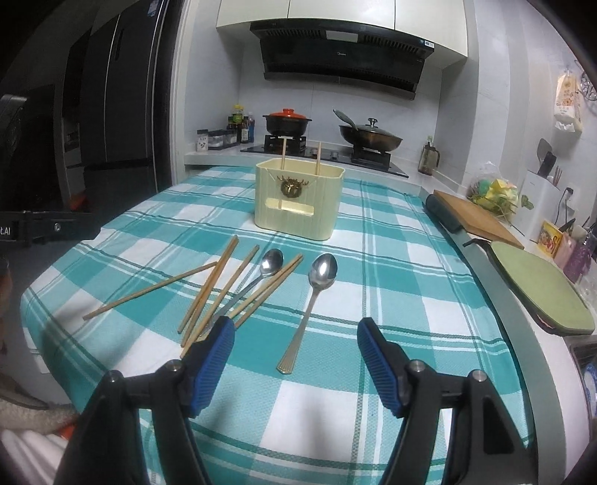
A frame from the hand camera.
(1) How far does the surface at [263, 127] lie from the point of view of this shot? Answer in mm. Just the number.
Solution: 1284
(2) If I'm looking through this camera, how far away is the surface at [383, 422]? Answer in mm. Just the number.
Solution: 161
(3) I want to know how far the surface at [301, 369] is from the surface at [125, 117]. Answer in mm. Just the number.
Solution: 1328
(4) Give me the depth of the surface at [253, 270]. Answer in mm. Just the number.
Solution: 342
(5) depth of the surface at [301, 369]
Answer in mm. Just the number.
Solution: 213
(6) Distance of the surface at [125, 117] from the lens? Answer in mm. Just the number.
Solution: 762
